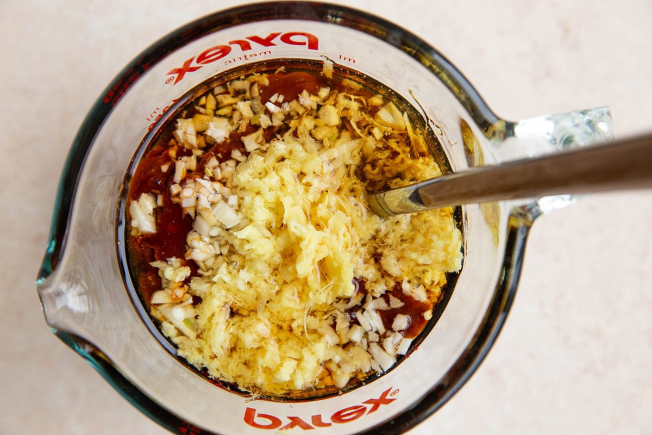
### Depth of the red pyrex lettering at (244, 48) from the viewer?
(A) 18 cm
(B) 12 cm
A

### Judging by the image, how wide do you think the measuring cup handle at (553, 141) is?
2 cm

### What distance is the measuring cup handle at (553, 141) from the camera at?
(A) 32 cm
(B) 15 cm
(C) 70 cm
B

